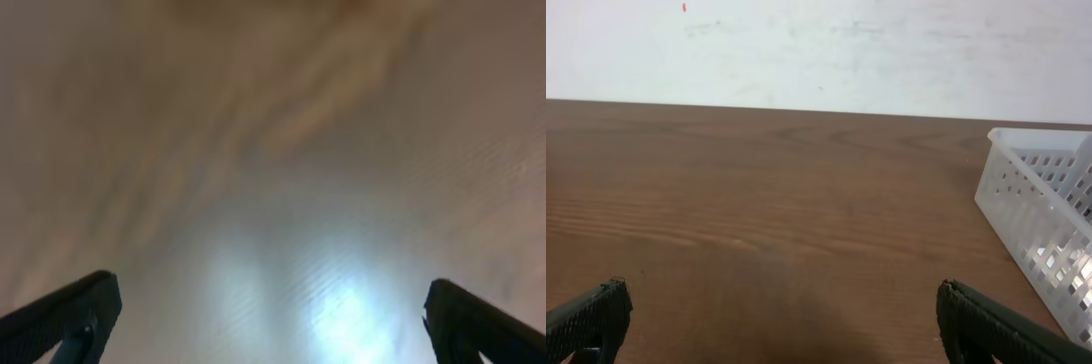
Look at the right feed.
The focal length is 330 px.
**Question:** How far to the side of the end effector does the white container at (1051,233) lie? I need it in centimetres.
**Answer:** Around 22 cm right.

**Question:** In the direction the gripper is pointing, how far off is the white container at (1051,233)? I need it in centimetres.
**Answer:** About 15 cm, forward only.

